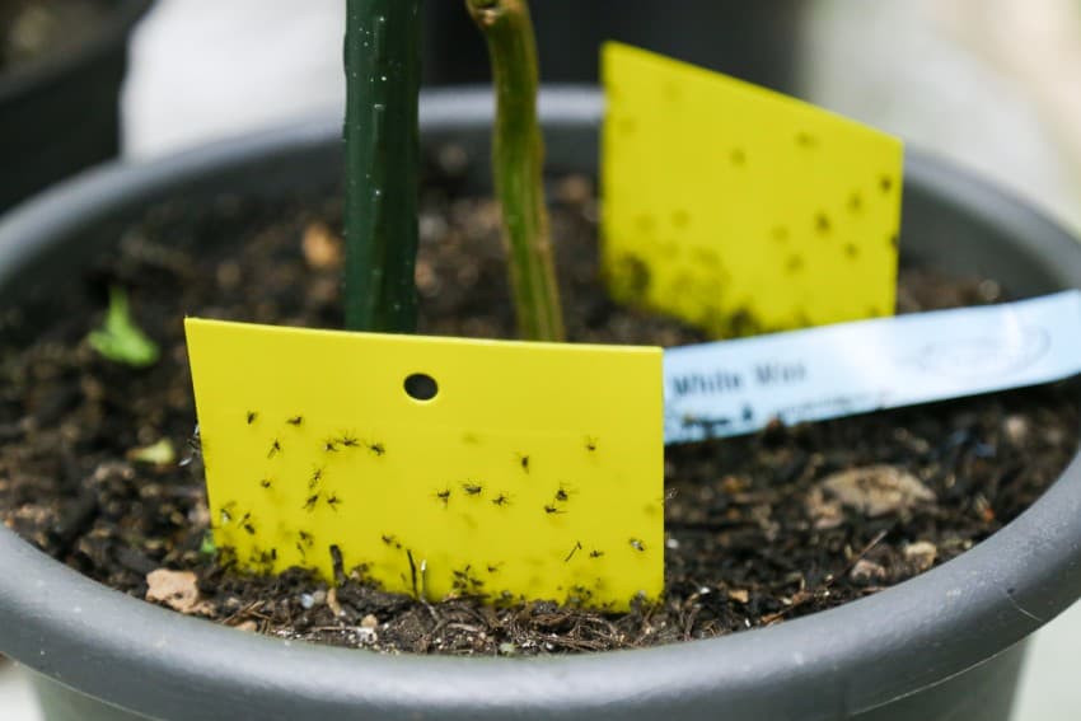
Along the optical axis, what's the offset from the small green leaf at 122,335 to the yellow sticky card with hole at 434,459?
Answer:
Approximately -119 millimetres.
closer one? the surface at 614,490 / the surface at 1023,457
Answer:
That would be the surface at 614,490.
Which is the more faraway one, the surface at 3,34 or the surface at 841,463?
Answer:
The farther one is the surface at 3,34.
